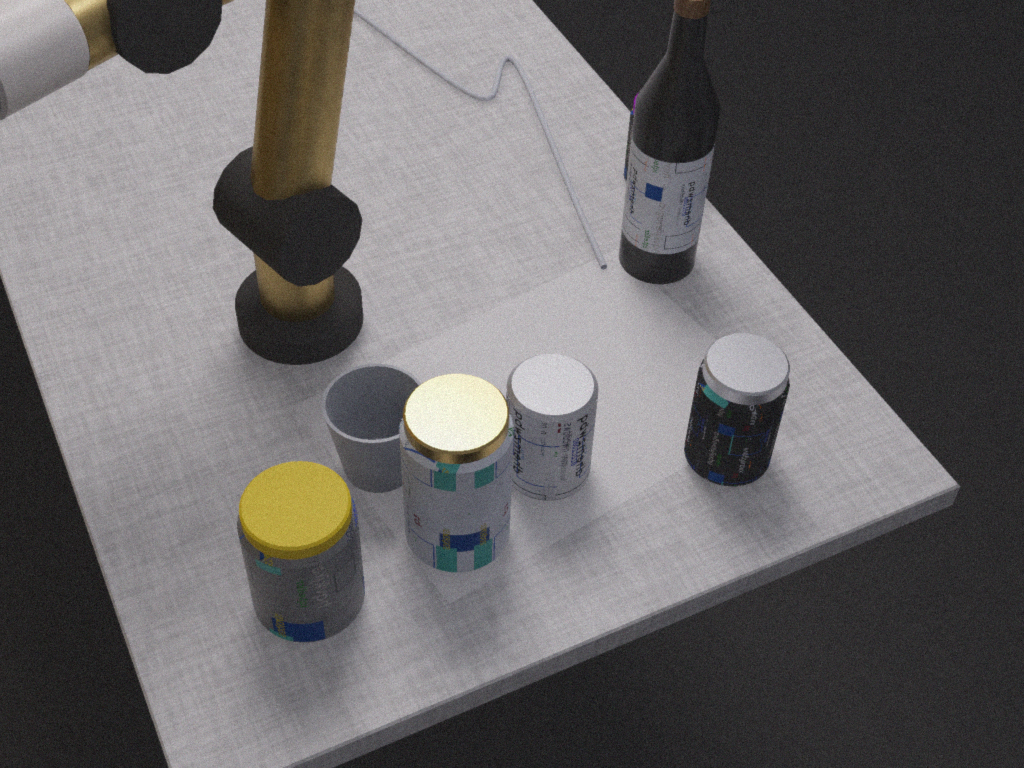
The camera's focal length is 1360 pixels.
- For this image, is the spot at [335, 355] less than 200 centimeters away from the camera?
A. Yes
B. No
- A
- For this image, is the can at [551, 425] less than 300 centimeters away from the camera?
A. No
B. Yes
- B
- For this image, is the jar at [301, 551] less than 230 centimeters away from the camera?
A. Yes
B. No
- A
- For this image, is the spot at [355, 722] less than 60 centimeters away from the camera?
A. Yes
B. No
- B
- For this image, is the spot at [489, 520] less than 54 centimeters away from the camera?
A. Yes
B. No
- B
